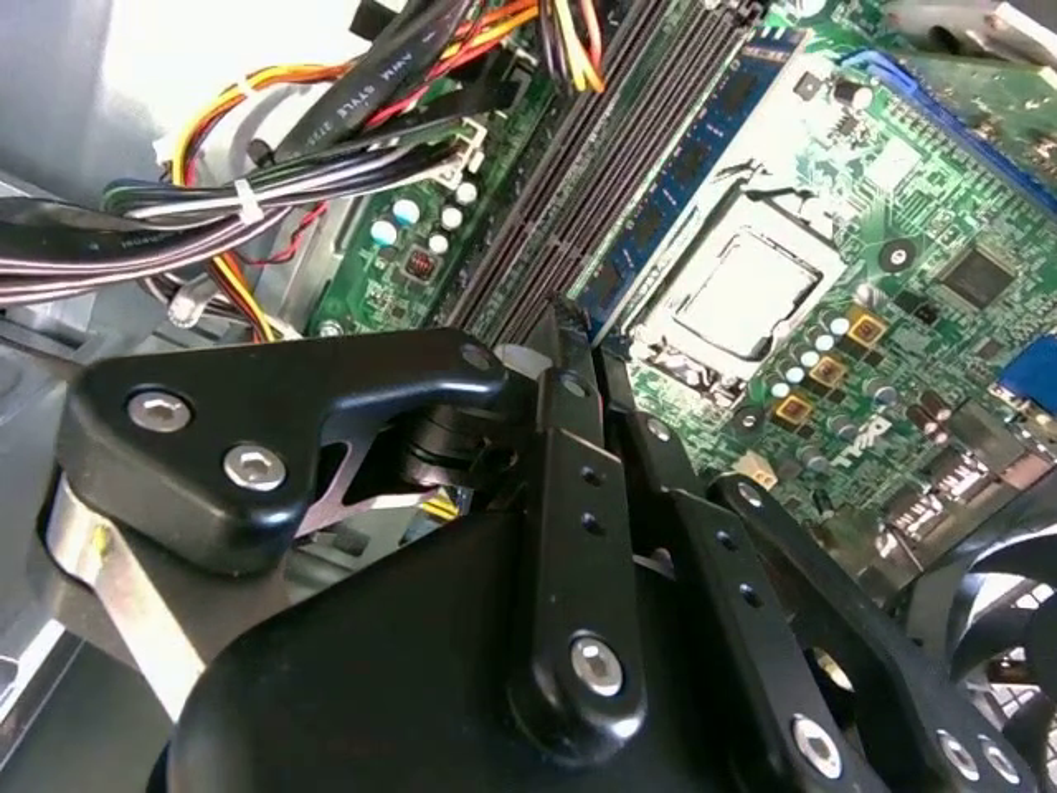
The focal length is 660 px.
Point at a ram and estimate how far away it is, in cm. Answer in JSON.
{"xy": [694, 166], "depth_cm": 15.4}
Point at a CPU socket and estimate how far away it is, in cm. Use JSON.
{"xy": [735, 298], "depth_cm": 21.2}
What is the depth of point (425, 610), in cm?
6.9
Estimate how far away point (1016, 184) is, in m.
0.198
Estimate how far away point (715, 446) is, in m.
0.251
